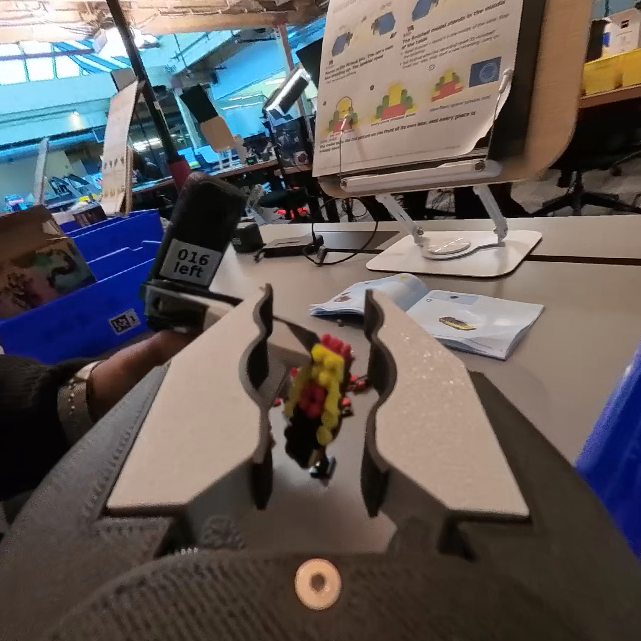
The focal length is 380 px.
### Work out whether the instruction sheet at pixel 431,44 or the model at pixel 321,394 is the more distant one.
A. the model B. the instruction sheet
B

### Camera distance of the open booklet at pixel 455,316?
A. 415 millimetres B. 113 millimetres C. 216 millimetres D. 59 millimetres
A

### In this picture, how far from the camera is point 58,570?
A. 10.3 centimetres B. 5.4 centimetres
B

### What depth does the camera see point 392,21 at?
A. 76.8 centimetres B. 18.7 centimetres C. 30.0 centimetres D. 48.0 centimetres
D

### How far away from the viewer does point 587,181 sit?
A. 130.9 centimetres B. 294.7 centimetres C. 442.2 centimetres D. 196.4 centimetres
B

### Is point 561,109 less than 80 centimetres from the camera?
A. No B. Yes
B

